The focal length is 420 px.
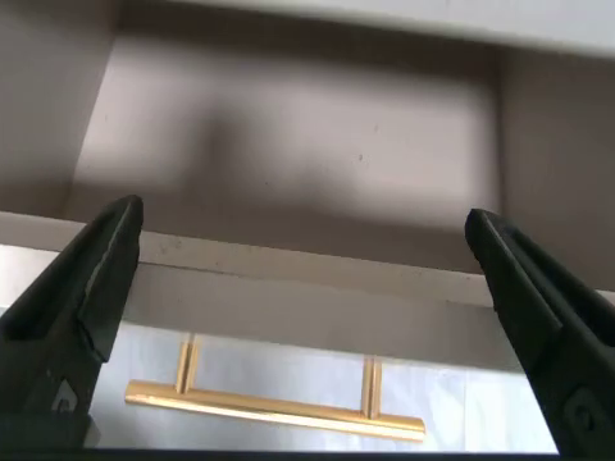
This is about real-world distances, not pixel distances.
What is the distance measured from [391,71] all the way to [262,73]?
10.8 centimetres

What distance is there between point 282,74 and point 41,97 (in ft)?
0.582

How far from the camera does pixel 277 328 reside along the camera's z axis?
0.428ft

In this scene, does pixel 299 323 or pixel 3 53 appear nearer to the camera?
pixel 299 323

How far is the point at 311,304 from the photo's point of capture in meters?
0.136

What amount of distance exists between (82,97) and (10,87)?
0.082m

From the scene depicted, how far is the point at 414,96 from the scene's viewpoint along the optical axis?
35.1cm

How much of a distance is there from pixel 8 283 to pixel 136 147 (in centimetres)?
20.4

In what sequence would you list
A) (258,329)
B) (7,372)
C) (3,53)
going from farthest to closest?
(3,53)
(258,329)
(7,372)

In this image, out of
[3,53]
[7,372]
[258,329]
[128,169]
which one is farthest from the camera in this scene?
[128,169]

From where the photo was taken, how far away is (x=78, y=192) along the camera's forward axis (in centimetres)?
29.2

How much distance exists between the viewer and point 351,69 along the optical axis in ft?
1.149

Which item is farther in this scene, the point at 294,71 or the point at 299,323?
the point at 294,71

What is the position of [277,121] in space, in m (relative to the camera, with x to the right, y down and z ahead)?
(-0.024, -0.086, 0.327)

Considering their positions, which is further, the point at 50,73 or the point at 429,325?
the point at 50,73

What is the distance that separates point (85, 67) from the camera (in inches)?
11.39

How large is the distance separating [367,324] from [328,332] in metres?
0.013

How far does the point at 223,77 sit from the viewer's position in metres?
0.334

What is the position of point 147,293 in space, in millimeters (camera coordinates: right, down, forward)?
(-50, 20, 128)

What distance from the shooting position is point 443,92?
360 mm

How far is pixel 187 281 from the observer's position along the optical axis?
0.130 m

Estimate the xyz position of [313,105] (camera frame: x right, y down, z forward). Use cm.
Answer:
(0.4, -10.0, 33.5)

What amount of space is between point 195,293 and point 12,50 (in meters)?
0.188
